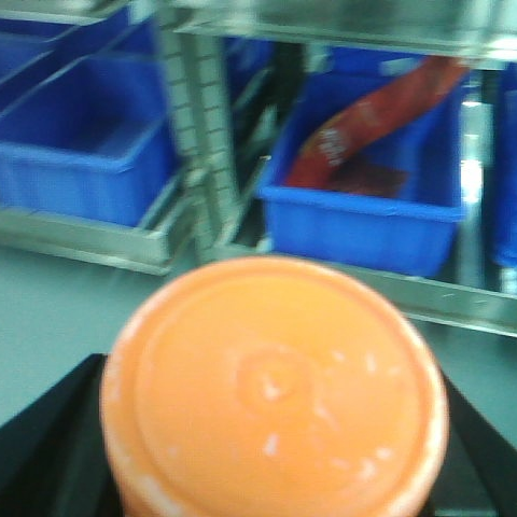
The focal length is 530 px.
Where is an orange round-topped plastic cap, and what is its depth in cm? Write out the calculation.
Pixel: (270, 390)
Endpoints: (101, 387), (443, 387)
Size in the image = 443 − 101 = 342 px
Actual size ≈ 5.6 cm
Depth = focal length × actual size / size in the image = 530 × 5.6 / 342 = 8.7 cm
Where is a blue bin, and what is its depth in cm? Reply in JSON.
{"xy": [92, 124], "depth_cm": 149.2}
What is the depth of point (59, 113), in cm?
133.9
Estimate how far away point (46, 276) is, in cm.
122.4
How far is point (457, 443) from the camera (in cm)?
8.6
